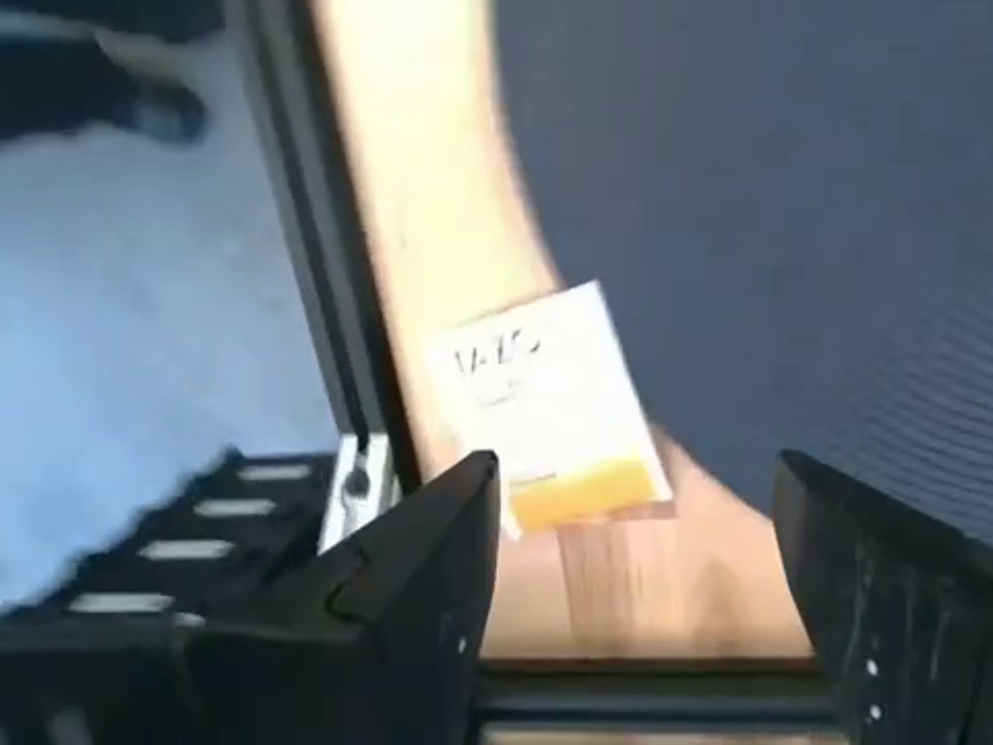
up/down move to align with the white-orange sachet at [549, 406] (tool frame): Down: 1.6 inches.
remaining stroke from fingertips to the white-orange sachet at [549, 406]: 4.9 inches.
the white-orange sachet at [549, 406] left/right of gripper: Left.
